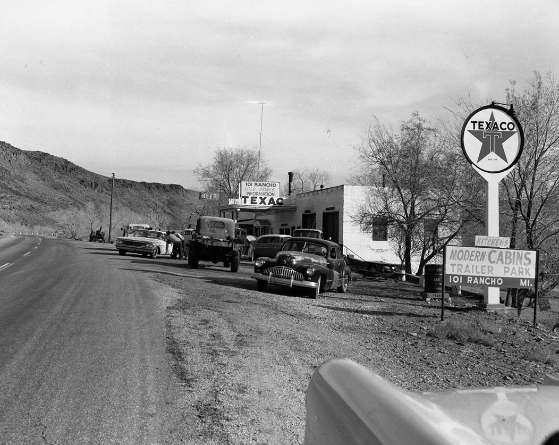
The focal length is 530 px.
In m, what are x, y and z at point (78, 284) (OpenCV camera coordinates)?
(-4.76, 1.46, 12.57)

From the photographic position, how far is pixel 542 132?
46.3ft

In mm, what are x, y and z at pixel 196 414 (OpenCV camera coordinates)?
(-668, 1542, 4245)

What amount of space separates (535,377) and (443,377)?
4.56 ft

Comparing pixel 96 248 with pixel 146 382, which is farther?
pixel 96 248

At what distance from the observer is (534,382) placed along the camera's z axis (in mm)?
6727

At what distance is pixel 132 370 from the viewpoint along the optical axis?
5301 millimetres

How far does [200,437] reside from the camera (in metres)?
3.79

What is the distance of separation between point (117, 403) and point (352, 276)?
20.4 metres

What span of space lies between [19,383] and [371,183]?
22.6 m

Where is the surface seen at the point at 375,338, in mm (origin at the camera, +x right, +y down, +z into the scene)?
(1595, 1929, 8866)

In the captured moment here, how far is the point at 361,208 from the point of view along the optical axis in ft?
88.4

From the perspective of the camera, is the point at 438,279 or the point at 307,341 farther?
the point at 438,279

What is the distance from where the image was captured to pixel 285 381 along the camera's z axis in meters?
5.50

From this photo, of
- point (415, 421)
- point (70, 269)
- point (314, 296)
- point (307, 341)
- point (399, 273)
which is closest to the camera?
point (415, 421)

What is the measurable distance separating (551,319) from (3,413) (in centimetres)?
1648

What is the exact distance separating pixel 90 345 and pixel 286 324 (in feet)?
12.3

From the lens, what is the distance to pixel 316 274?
13.8m

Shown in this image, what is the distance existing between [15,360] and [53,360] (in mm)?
379

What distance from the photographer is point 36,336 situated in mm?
6669

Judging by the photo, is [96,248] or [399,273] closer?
[399,273]

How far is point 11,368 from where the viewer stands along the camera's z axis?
522 centimetres

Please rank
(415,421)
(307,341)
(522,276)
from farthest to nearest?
1. (522,276)
2. (307,341)
3. (415,421)
